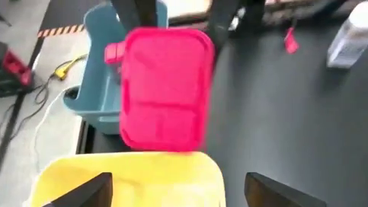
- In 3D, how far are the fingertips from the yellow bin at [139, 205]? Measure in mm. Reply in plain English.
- Distance from the fingertips to the yellow bin at [139, 205]: 347 millimeters.
